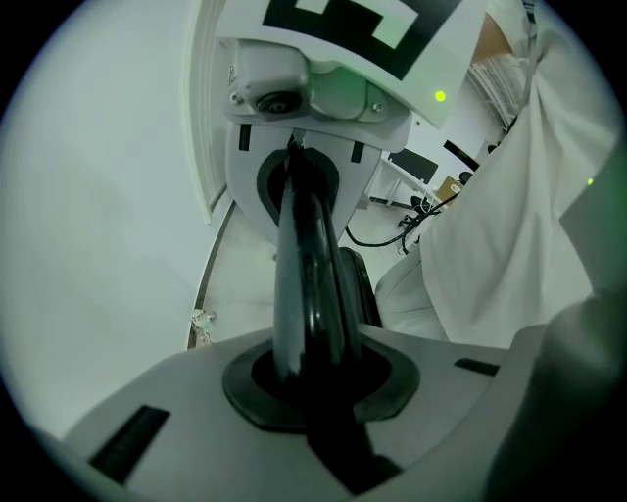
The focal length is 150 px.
point-to-point distance pixel (214, 240)–pixel (211, 233) (mm) = 77
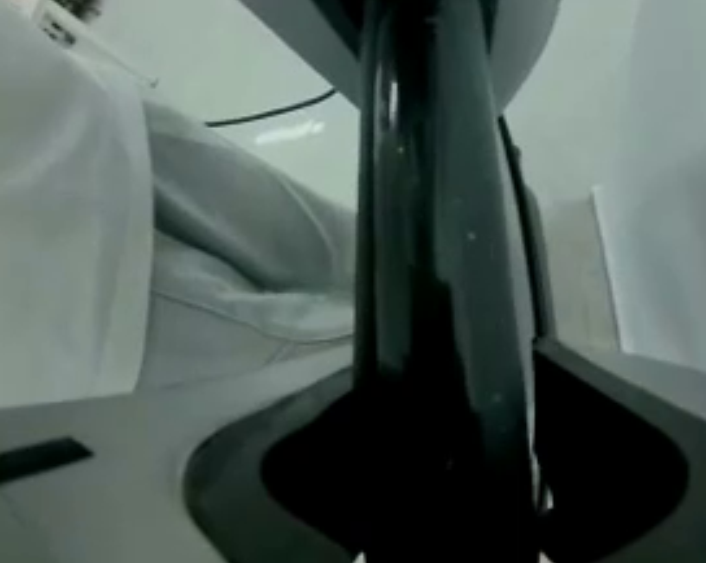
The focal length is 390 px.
point-to-point distance pixel (260, 151)–pixel (598, 317) (mm) = 1267
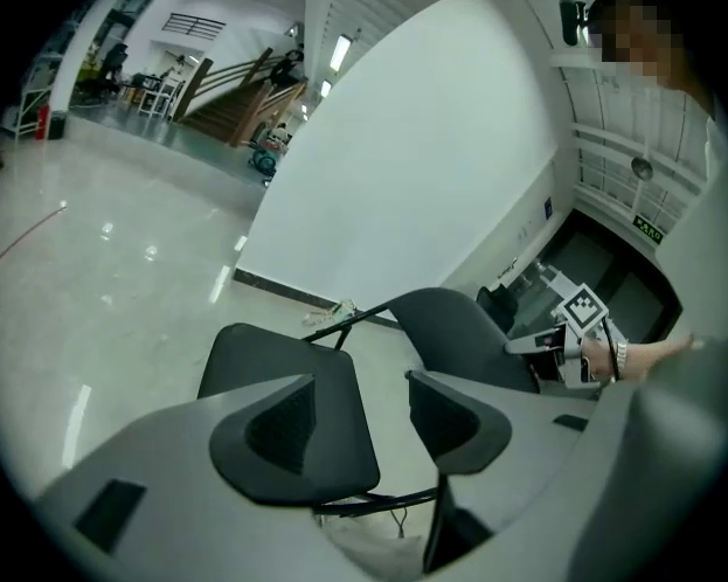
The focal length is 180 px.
point-to-point distance pixel (390, 249)–pixel (227, 164) (mm) = 2111
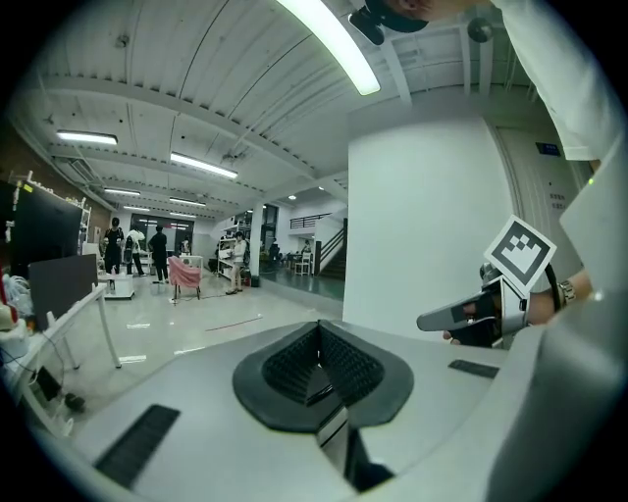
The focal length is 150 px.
point-to-point distance pixel (185, 291)–pixel (338, 282) (mm) = 4003
